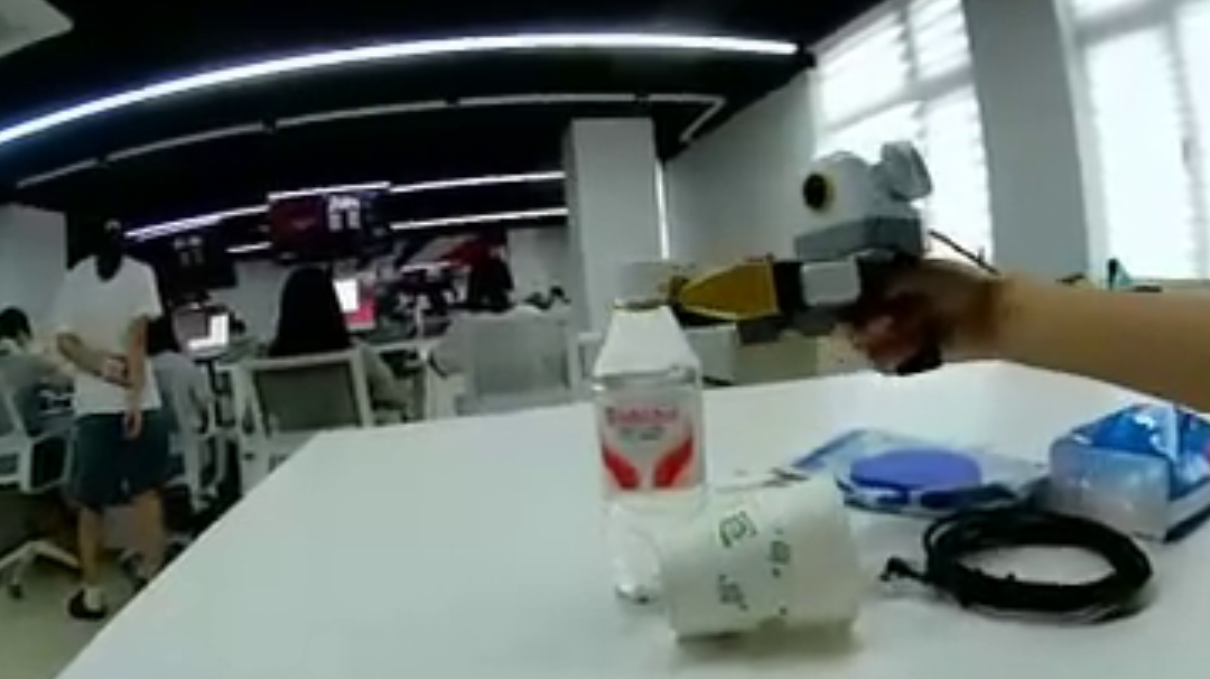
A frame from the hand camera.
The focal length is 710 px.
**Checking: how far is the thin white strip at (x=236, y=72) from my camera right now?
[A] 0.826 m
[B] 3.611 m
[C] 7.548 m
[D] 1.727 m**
B

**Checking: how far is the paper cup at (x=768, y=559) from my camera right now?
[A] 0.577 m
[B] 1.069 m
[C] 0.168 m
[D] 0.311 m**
D

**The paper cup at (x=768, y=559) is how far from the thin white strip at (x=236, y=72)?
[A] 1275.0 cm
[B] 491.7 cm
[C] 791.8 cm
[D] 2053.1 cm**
B

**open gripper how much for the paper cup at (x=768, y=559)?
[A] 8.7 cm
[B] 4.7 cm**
A

